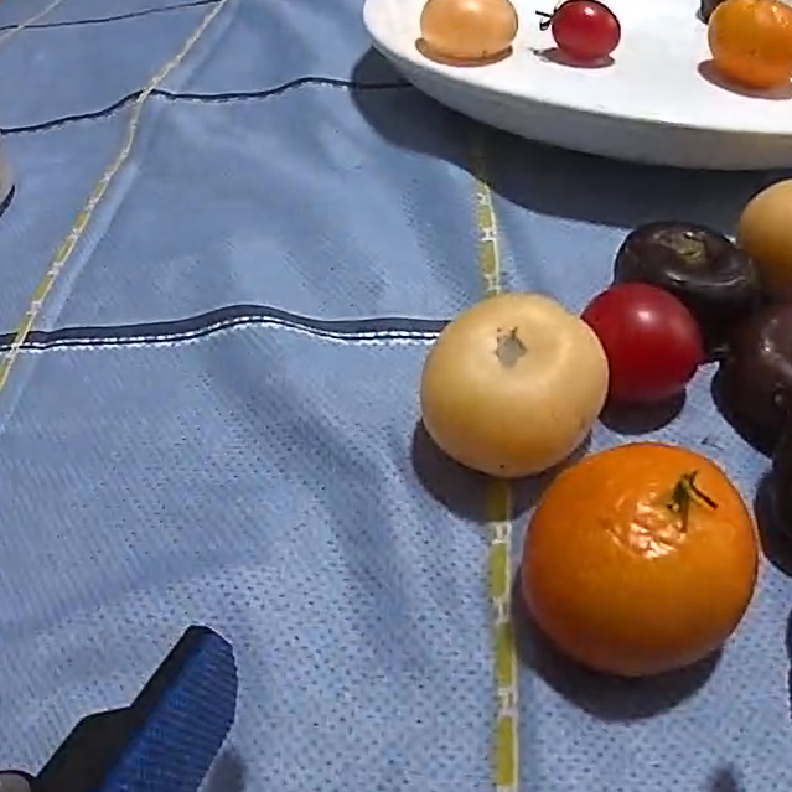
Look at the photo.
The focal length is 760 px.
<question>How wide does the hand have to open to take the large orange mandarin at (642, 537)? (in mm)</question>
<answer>44 millimeters</answer>
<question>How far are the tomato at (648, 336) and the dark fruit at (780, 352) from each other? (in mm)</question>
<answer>36 millimeters</answer>
